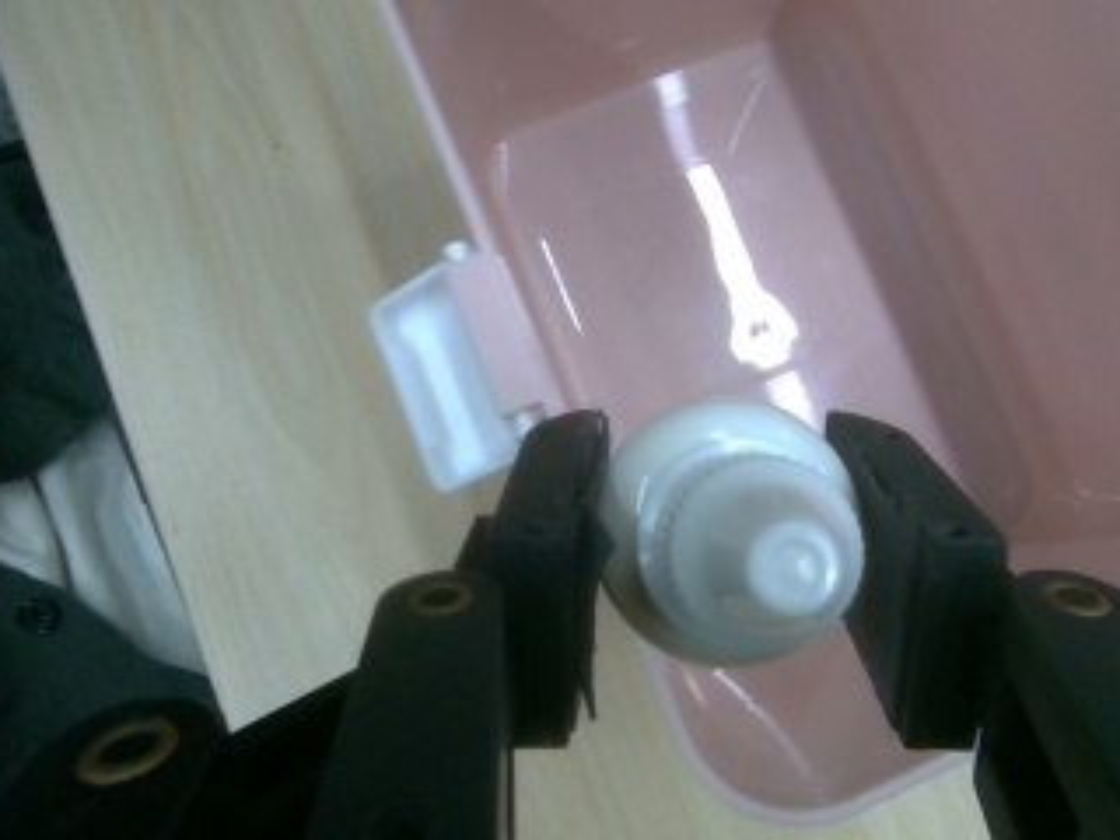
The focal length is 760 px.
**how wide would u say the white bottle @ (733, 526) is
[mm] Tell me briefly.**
A gripper closing on the white bottle @ (733, 526) needs an opening of about 27 mm.

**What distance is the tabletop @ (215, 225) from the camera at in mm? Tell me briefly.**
The depth of the tabletop @ (215, 225) is 273 mm.

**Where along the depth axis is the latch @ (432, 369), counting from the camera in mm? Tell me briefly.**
From the viewpoint of this photo, the latch @ (432, 369) is 167 mm away.

